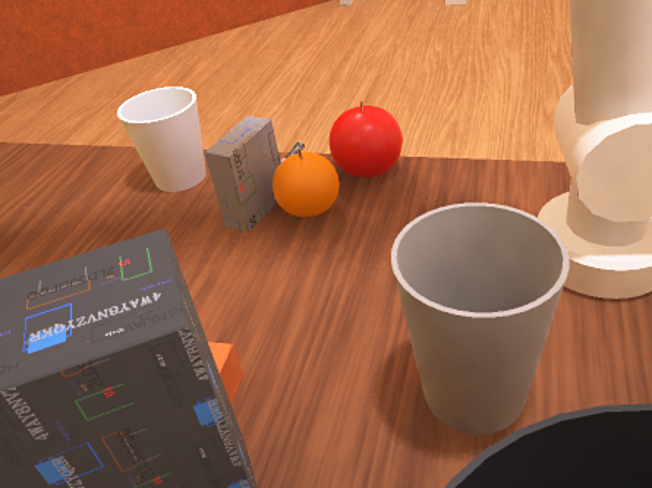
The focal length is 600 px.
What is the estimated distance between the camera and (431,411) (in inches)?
14.78

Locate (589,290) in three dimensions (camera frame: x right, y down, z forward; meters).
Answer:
(0.188, 0.033, 0.423)

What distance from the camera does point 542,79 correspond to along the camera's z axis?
7.287ft

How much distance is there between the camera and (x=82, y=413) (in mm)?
228

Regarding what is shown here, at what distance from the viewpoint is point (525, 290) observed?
1.154ft

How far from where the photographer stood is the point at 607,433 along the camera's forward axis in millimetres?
239

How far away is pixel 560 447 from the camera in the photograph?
242 mm

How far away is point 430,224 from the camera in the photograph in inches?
13.60

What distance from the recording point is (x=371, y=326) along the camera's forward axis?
43.7cm

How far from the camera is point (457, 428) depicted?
36.1 cm
